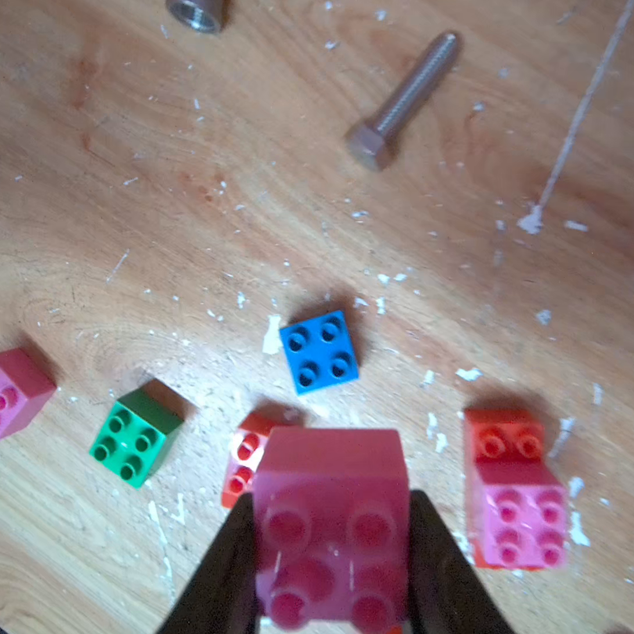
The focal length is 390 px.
If an ultrasonic sensor beside the lens pinged both, which echo would return last: the pink lego brick at <330, 494> or the bolt at <373, 133>? Answer in JSON.
Answer: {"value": "the bolt"}
In pixel coordinates with the origin at the top-left and y increasing downward, which has the smaller y value: the pink lego brick at <330, 494> or the bolt at <373, 133>? Answer in JSON.
Answer: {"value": "the bolt"}
If the pink lego brick at <330, 494> and the bolt at <373, 133> were slid sideways until both sat on one line of sight from the camera, which would block the view of the other, the pink lego brick at <330, 494> or the bolt at <373, 133>? Answer in JSON.
Answer: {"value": "the pink lego brick"}
